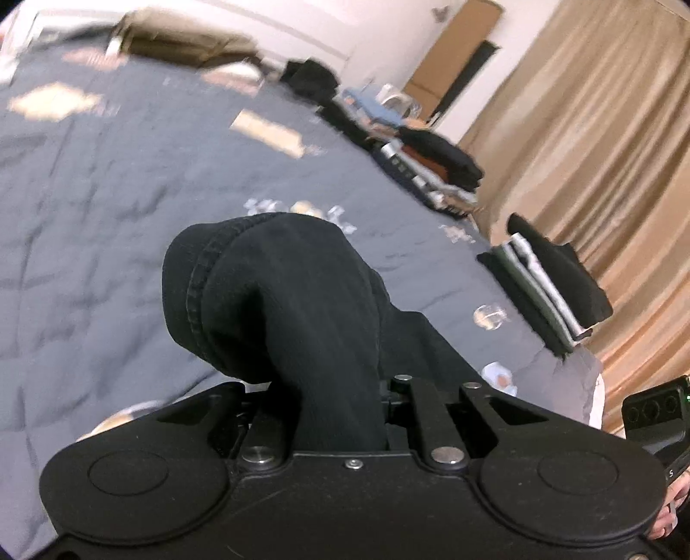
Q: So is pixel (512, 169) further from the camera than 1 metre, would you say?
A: Yes
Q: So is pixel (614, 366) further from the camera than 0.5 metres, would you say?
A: Yes
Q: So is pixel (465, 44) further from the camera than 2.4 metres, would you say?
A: No
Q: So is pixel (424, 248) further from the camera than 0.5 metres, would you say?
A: Yes
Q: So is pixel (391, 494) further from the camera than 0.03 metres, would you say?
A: Yes
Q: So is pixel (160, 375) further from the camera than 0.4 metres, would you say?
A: No
